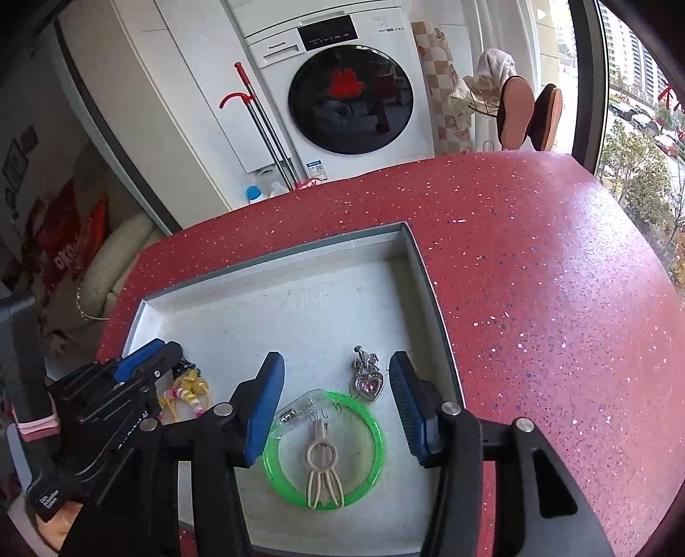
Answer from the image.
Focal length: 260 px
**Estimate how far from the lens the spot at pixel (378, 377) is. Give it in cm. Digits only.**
15.5

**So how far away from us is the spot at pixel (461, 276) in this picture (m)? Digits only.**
0.190

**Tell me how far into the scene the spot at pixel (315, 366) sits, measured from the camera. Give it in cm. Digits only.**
18.0

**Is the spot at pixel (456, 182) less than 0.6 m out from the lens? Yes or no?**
yes

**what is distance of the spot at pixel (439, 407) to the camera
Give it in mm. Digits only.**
76

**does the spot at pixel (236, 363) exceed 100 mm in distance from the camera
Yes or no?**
yes

